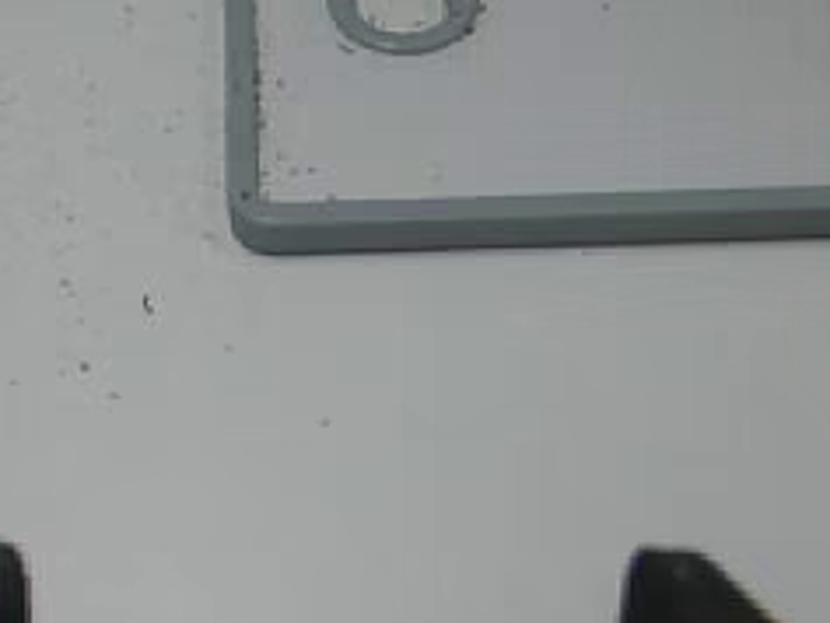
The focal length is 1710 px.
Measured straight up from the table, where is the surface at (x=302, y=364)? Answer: 0.000 meters.
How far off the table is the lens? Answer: 0.327 meters.
